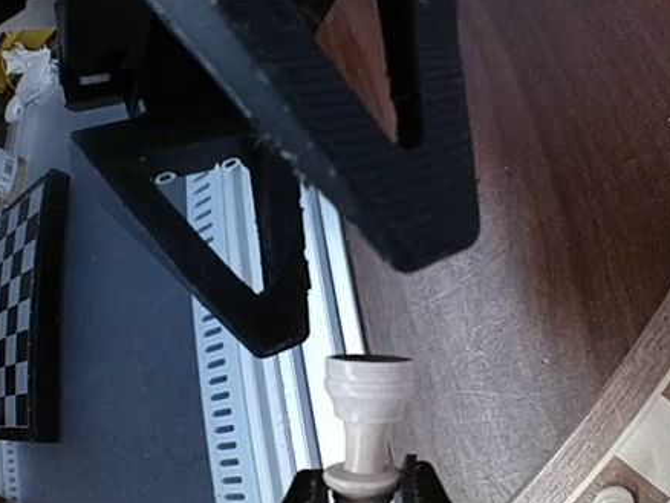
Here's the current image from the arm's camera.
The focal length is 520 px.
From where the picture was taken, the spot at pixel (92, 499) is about 0.382 m away.
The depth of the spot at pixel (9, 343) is 0.468 m.
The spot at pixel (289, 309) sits 0.126 m from the camera.
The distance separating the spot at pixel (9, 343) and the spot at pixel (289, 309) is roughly 0.482 m.
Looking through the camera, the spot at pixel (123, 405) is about 0.380 m away.
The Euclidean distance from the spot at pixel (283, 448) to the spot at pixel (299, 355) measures 0.056 m.
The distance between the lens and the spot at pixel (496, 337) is 0.240 m.
